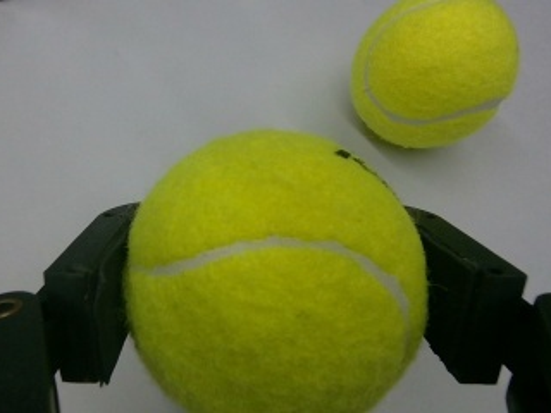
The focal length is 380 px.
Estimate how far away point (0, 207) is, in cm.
16.4
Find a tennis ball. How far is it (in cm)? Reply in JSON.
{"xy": [276, 283], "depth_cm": 5.9}
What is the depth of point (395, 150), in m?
0.188
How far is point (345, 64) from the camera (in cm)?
21.3
